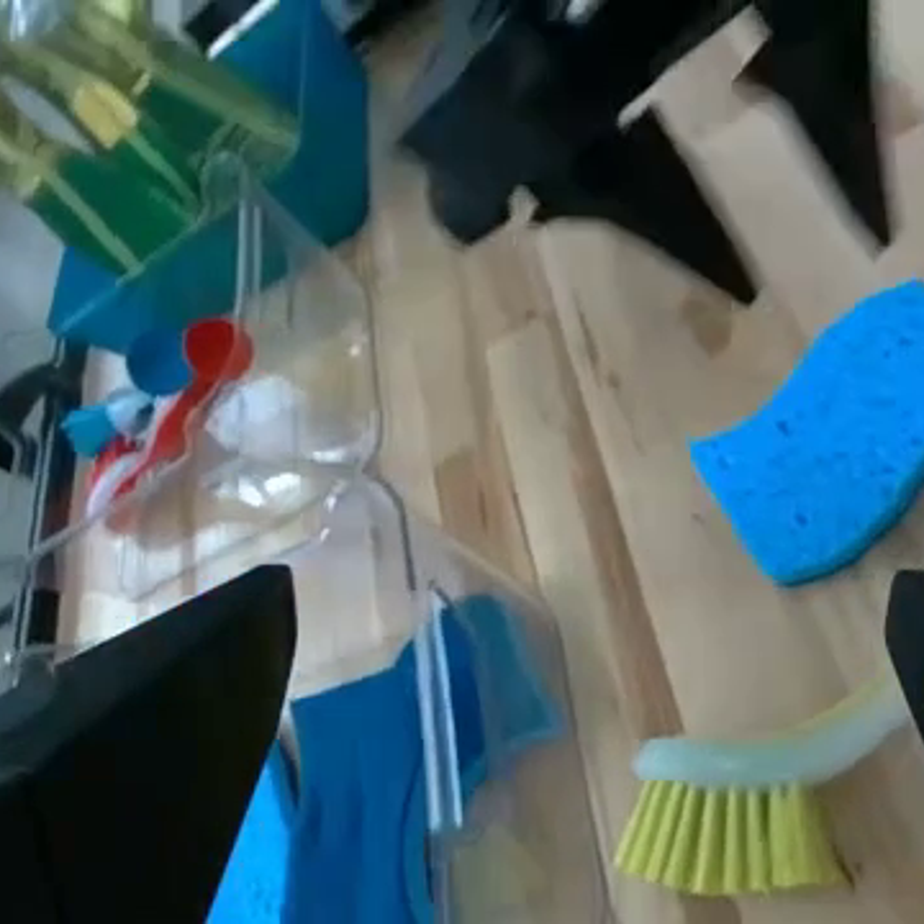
[request] How far is it from the fingertips to the blue sponge near x=904, y=386, in centimeters?
[reply] 21.7 cm
